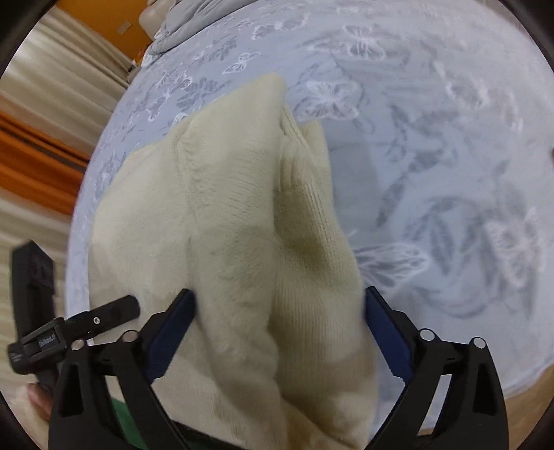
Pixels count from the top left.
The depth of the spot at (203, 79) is 31 centimetres.
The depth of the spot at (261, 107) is 11 centimetres.
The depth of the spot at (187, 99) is 30 centimetres.
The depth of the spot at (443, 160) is 12 centimetres.
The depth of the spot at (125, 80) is 122 centimetres.
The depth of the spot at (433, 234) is 11 centimetres.
